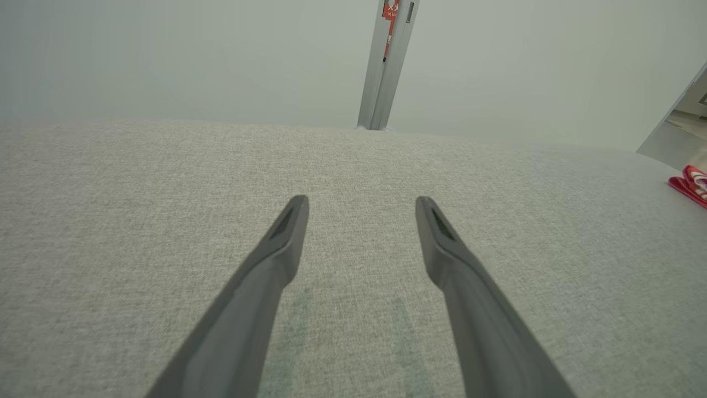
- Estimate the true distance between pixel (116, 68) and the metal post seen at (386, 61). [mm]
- About 522 millimeters
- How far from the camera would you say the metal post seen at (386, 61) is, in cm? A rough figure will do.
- About 57 centimeters
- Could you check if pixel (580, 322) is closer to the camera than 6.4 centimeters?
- No
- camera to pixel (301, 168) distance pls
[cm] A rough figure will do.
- About 22 centimeters
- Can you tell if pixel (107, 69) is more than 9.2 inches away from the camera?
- Yes
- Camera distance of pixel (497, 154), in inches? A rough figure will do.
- About 13 inches
